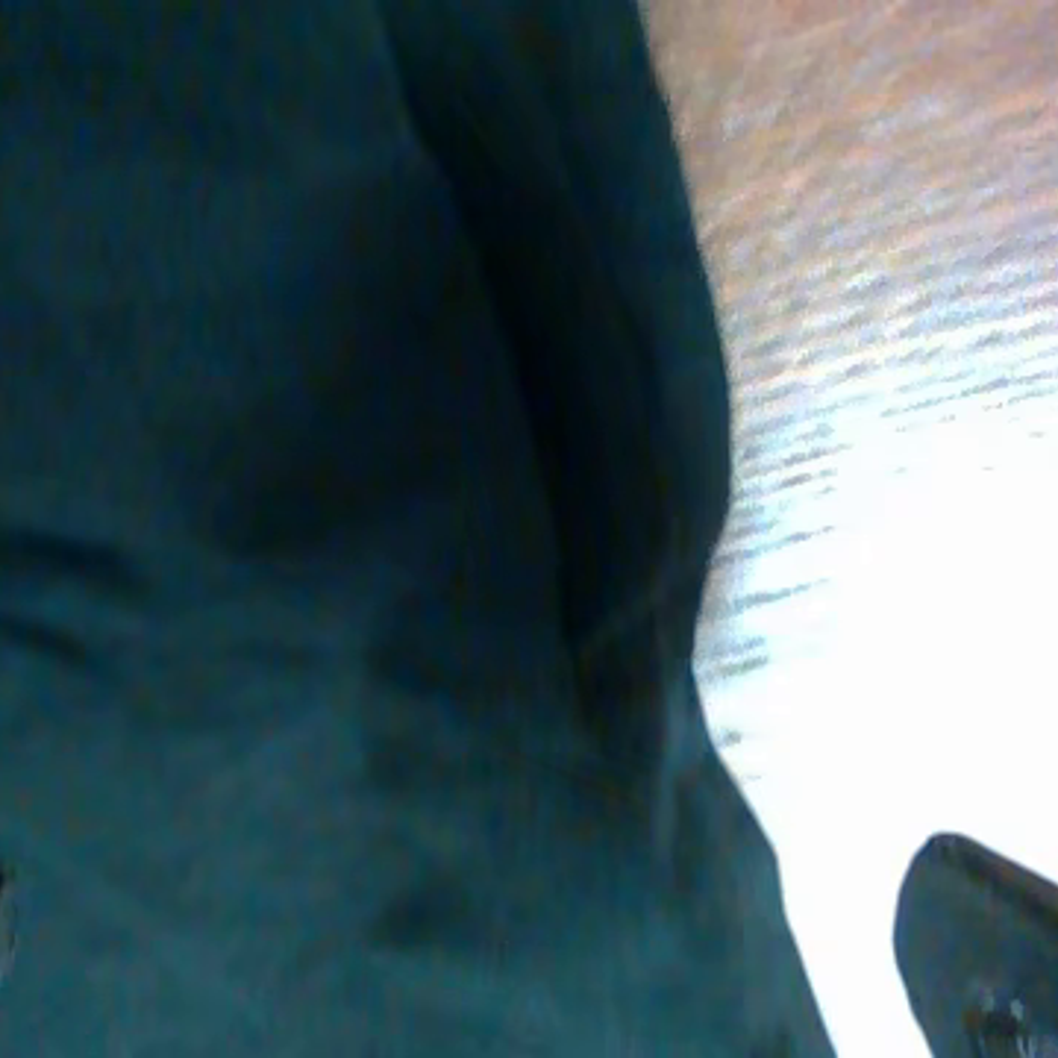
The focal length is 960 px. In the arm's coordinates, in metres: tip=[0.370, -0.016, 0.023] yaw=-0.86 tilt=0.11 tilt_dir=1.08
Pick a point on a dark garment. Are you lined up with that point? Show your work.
Dark garment: at (124, 454)
Going straight down, the gripper lands at: (463, 703)
Error right in the image ≈ -0.043 m
Error up in the image ≈ 0.033 m
Image right, in the arm's axes = (cos(yaw), sin(yaw)) = (cos(-0.86), sin(-0.86)) = (0.652, -0.758)
Image up, in the arm's axes = (-sin(yaw), cos(yaw)) = (0.758, 0.652)
Move = error right · image right + error up · image up = -0.043 · (0.652, -0.758) + 0.033 · (0.758, 0.652) = (-0.003, 0.054) m
New position = tip + move = (0.370, -0.016) + (-0.003, 0.054) = (0.367, 0.038) m
Distance to move = √((-0.003)² + 0.054²) = 0.054 m
Lined up (within 0.02 m)? 0.054 ≥ 0.02, so no
